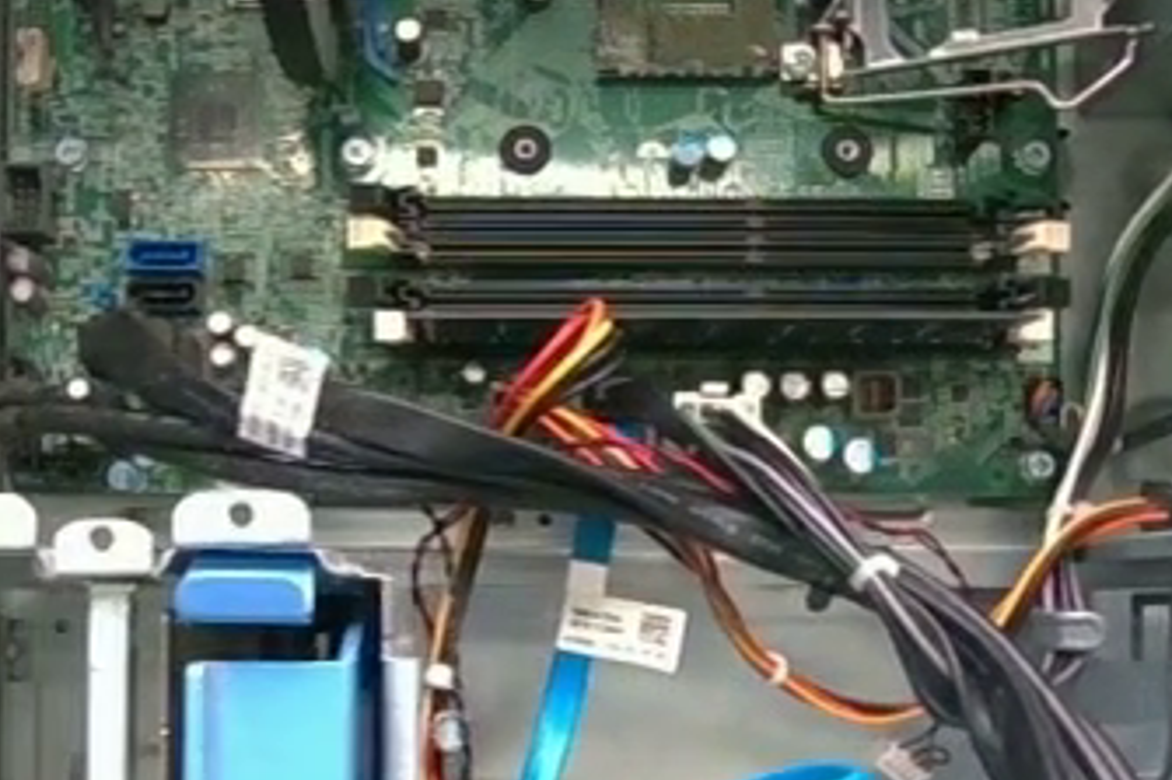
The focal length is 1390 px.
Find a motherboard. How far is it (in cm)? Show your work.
Pixel: (435, 26)
Opposite edges: (9, 76), (1055, 106)
Size in the image = sqrt((1055 - 9)^2 + (106 - 76)^2) = 1046 px
Physical size ≈ 24.0 cm
Depth = focal length * physical size / size in the image = 1390 * 24.0 / 1046 = 31.9 cm
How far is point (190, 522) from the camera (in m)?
0.18
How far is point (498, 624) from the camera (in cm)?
33.1
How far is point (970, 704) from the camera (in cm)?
24.7
